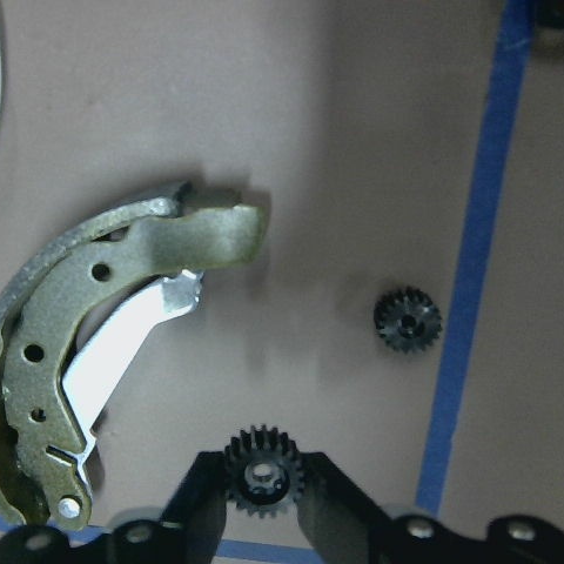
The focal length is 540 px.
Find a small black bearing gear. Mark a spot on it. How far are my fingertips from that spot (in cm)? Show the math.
Where the fingertips would meet: at (260, 479), depth ≈ 16.0 cm
Small black bearing gear: at (263, 458), depth ≈ 14.7 cm
Ahead = object depth - fingertip depth = 14.7 - 16.0 = -1.3 cm
Right of the fingertips ≈ 0.0 cm
Down from the fingertips ≈ -1.0 cm
Total distance = sqrt(ahead^2 + right^2 + down^2) = sqrt((-1.3)^2 + 0.0^2 + (-1.0)^2) = 1.6 cm
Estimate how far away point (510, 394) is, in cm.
20.4
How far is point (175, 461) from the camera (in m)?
0.23
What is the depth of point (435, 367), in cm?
20.4
